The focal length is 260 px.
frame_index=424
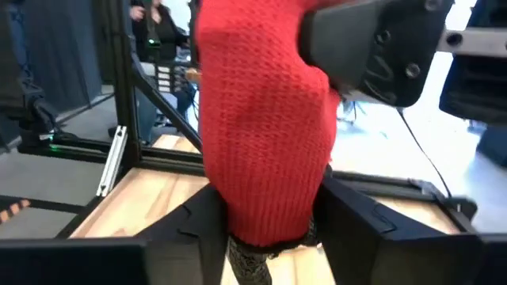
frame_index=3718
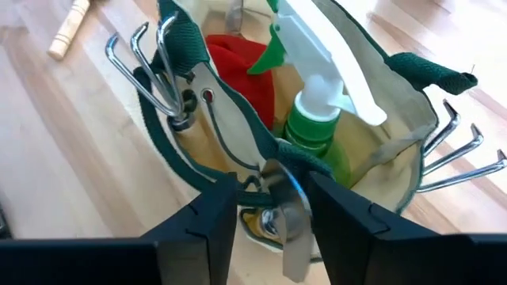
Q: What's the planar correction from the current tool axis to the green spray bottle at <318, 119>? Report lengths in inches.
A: right: 1.1 inches, up: 0.6 inches
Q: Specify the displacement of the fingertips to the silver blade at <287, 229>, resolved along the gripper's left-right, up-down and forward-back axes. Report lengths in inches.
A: right: 0.2 inches, down: 0.7 inches, back: 0.3 inches
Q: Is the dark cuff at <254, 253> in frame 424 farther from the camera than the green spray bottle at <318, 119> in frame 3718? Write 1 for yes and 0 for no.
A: 0
